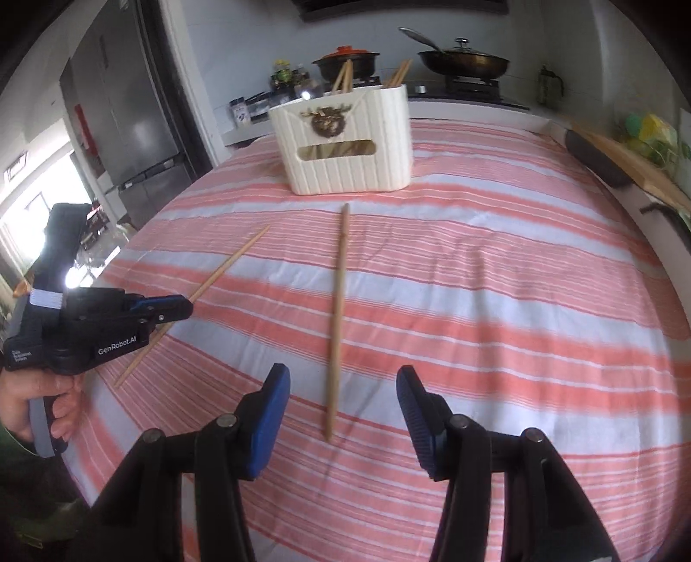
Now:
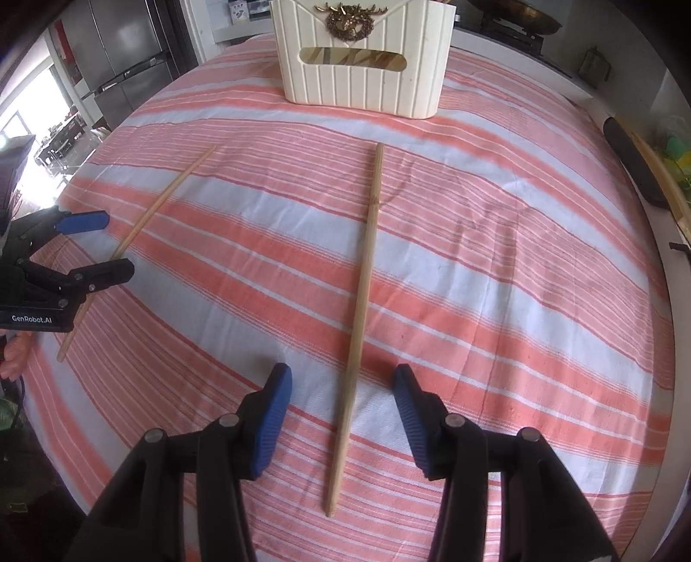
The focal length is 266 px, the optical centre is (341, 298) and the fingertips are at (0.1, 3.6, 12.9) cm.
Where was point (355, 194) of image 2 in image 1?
[352, 253]
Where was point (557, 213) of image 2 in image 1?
[522, 229]
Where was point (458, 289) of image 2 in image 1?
[437, 302]
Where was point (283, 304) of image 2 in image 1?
[305, 333]
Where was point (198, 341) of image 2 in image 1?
[238, 366]
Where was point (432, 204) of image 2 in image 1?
[410, 249]
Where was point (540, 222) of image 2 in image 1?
[505, 240]
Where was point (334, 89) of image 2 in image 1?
[328, 178]
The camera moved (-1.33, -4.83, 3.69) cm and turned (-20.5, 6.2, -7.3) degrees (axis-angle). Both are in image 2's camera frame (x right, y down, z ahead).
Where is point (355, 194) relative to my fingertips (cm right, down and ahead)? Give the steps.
Same point in image 1: (352, 253)
Lens distortion: too large to triangulate
Estimated depth ≈ 16.3 cm
Right of the camera ≈ 1.0 cm
Down from the camera ≈ -6.8 cm
From the fingertips = (right, down, depth) - fingertips = (1.0, -6.8, 16.3) - (0.1, 3.6, 12.9) = (0.9, -10.4, 3.4) cm
Is that point where the fingertips would close? no
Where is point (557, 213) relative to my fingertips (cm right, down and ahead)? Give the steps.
Same point in image 1: (522, 229)
Lens distortion: too large to triangulate
Estimated depth ≈ 15.9 cm
Right of the camera ≈ 18.2 cm
Down from the camera ≈ -7.2 cm
From the fingertips = (right, down, depth) - fingertips = (18.2, -7.2, 15.9) - (0.1, 3.6, 12.9) = (18.1, -10.8, 3.0) cm
Is that point where the fingertips would close? no
